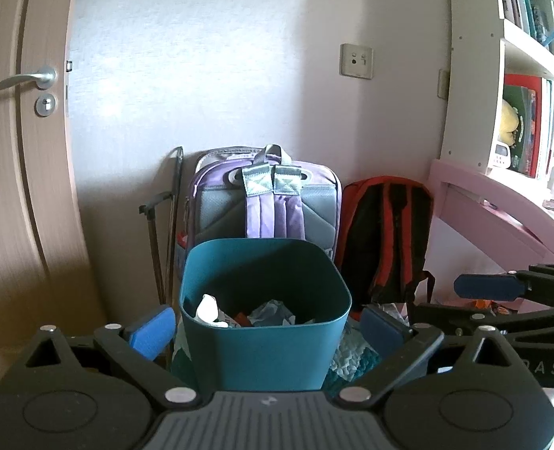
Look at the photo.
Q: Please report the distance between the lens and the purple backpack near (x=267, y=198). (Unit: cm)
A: 53.7 cm
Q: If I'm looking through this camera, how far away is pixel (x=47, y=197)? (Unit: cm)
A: 55.4 cm
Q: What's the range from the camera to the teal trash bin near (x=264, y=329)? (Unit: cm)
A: 31.4 cm
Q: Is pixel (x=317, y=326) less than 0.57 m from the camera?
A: yes
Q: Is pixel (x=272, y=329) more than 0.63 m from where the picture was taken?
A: no
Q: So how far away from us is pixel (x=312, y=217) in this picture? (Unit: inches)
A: 23.0 in
